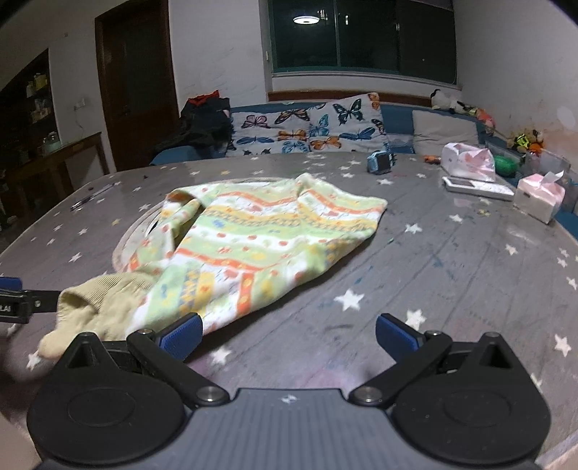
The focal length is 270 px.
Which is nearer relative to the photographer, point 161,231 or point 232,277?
point 232,277

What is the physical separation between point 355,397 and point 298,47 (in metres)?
3.02

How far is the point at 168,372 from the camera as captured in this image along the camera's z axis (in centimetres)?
6.3

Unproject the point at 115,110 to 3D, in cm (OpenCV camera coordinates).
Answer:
(-173.2, -140.2, 200.7)

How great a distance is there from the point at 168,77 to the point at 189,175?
2.09 m

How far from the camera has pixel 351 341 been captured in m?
0.19

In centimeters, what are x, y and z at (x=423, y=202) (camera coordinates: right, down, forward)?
(21.3, -7.6, 38.3)

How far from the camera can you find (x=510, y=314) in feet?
0.61

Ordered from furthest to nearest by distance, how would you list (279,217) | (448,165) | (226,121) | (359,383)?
(226,121), (448,165), (279,217), (359,383)

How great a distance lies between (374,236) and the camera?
304 mm

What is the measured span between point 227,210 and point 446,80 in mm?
3235

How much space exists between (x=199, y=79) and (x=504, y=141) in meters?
2.62

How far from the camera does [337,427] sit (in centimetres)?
4.6

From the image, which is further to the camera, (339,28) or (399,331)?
(339,28)

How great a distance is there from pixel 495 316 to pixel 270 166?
489 millimetres

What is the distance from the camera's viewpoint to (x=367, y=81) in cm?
218.5

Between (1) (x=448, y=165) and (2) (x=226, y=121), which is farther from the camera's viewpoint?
(2) (x=226, y=121)

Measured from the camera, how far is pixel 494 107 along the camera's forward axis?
5.466ft

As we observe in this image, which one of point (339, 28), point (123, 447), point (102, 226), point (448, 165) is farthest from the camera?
point (339, 28)

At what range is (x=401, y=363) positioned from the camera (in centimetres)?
6.9

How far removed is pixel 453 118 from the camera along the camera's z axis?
1.69 metres

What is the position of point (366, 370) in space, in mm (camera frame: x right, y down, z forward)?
(53, 82, 166)

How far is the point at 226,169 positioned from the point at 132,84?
2.41m
